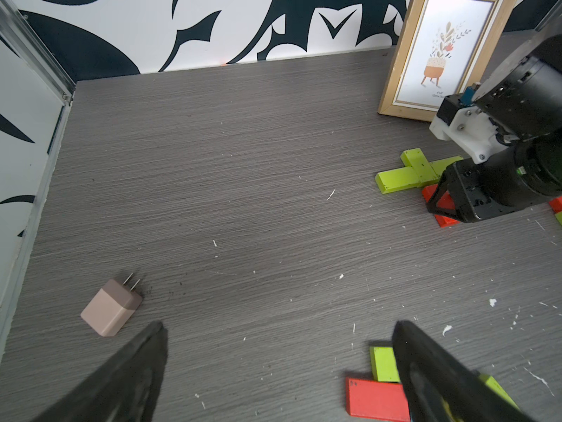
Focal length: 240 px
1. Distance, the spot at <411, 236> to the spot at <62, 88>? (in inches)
~28.1 in
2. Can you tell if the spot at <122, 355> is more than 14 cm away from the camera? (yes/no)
no
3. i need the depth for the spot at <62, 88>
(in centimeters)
~47.5 cm
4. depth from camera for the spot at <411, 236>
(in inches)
~13.5 in
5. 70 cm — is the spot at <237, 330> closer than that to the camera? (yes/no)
yes
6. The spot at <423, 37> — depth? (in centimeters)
~36.7 cm
